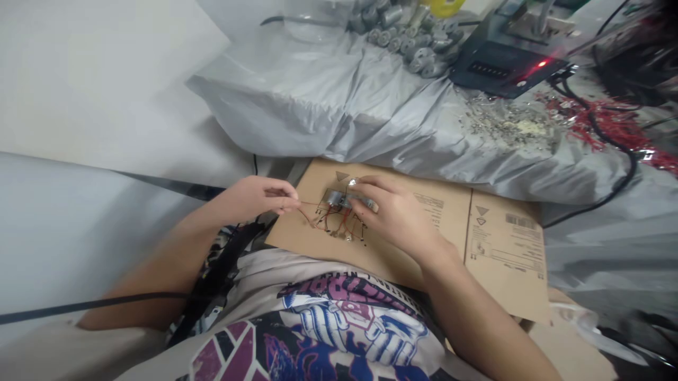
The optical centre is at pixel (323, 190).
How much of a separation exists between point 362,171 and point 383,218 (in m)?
0.186

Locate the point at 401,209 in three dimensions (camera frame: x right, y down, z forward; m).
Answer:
(0.092, 0.030, 0.198)

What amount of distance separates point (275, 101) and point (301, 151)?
101mm

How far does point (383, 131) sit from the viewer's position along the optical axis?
0.242 meters

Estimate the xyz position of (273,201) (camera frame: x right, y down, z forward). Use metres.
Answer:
(-0.074, 0.023, 0.245)

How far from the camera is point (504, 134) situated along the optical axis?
9.53 inches

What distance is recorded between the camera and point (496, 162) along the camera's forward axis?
0.255m

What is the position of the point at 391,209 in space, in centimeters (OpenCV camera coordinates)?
(8.1, 3.2, 20.3)

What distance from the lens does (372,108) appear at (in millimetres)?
231

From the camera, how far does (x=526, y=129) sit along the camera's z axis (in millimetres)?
257

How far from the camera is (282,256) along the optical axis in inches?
11.94

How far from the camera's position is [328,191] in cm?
34.0

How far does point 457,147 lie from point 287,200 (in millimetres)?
269

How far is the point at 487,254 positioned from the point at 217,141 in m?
0.690

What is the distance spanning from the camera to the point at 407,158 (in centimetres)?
29.9

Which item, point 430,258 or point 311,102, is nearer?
point 430,258

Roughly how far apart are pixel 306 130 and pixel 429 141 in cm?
18.3

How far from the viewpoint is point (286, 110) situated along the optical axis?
0.242 m

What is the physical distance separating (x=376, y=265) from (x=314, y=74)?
42.1 centimetres
